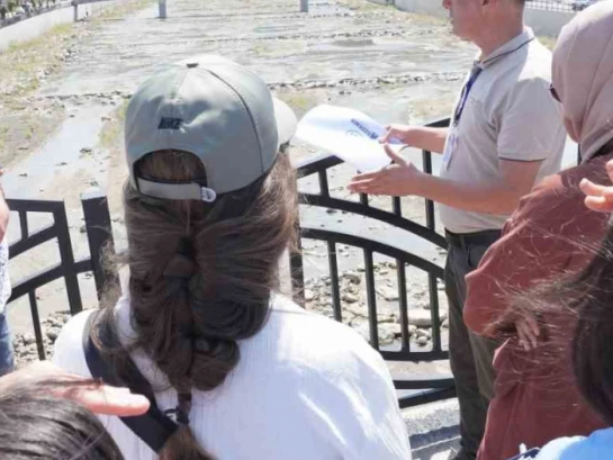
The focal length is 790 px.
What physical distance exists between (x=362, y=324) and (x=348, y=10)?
70.8 meters

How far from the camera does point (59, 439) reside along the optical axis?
3.18 feet

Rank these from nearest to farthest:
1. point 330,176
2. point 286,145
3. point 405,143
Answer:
point 286,145 → point 405,143 → point 330,176

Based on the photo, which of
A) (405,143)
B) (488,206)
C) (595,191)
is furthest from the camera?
(405,143)

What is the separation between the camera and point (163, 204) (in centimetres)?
133

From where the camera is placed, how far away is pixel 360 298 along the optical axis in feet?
29.0

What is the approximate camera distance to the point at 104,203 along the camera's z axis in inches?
99.2

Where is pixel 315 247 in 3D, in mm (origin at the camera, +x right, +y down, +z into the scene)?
(115, 246, 10886)

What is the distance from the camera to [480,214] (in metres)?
2.69

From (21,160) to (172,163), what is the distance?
64.0ft

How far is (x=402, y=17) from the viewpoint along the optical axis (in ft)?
204

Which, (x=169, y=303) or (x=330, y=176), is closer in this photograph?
(x=169, y=303)

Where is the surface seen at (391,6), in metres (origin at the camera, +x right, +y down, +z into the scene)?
(8.12, -21.42, 75.57)

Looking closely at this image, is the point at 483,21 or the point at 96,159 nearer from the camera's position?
the point at 483,21

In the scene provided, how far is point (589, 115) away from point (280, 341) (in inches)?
35.4

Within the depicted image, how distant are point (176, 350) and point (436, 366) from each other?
599cm

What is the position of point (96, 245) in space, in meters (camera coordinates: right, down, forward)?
(-0.71, 0.05, 2.64)

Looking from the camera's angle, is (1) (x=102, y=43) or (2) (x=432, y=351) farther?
(1) (x=102, y=43)

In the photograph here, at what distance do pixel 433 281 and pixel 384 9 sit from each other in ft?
238

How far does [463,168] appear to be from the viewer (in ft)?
8.99

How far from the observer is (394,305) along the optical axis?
881 cm

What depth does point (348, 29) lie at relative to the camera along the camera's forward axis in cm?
5578

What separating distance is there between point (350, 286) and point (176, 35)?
52726 millimetres
